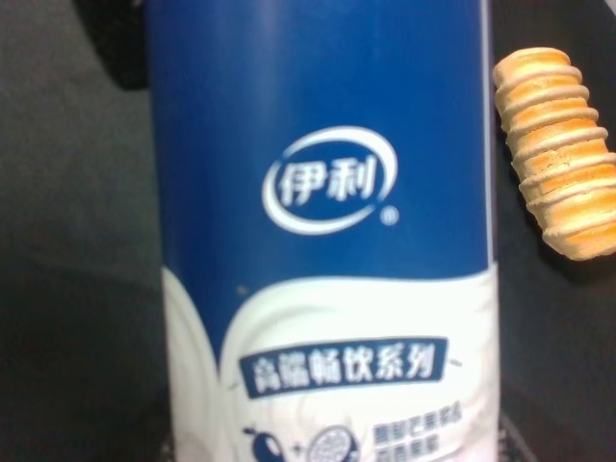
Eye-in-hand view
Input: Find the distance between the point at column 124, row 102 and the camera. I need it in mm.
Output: Estimated at 348 mm.
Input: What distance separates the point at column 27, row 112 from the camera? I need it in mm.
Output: Maybe 331 mm.
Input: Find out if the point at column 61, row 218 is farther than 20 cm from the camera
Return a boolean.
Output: True
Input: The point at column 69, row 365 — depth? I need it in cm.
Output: Estimated at 29.4 cm.
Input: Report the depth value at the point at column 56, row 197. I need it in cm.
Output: The point at column 56, row 197 sits about 31.9 cm away.
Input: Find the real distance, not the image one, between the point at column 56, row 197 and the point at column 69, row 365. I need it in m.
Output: I'd say 0.091 m.
